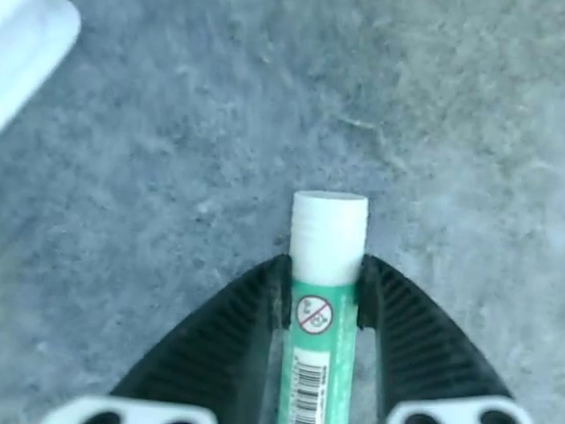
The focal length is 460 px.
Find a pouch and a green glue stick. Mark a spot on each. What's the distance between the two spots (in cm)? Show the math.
Pouch: at (26, 6), depth ≈ 11.4 cm
Green glue stick: at (328, 234), depth ≈ 11.2 cm
Offset in the image plane ≈ 9.4 cm
Depth offset = 11.4 - 11.2 = 0.2 cm
Distance = √(offset in the image plane² + depth offset²) = √(9.4² + 0.2²) = 9.4 cm
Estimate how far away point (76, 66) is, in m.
0.122
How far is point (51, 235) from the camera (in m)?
0.127
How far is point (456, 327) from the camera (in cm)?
9.7
